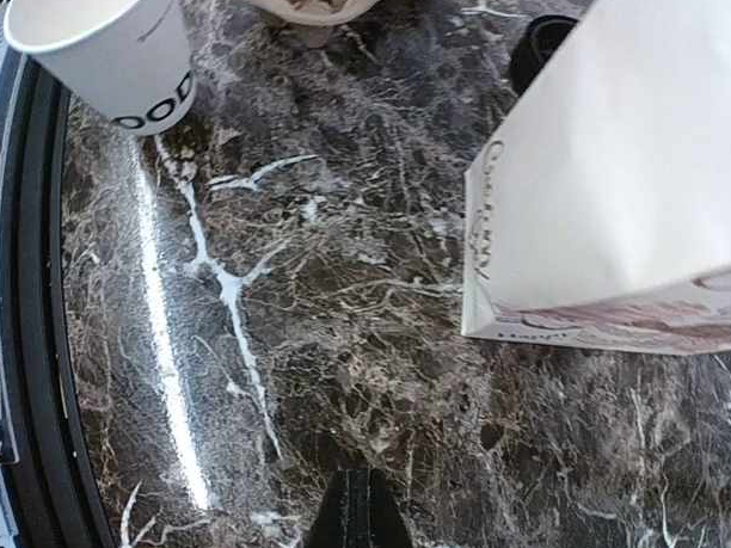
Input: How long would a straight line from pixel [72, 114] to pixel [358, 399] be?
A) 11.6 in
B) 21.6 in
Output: A)
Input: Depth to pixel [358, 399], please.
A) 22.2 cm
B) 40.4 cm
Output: A)
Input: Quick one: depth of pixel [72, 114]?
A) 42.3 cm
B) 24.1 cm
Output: B)
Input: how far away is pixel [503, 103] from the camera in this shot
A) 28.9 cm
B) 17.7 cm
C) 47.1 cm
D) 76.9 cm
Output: A)
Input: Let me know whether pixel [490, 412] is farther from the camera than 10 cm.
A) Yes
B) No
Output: A)
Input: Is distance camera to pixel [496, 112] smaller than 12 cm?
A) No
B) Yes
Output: A)
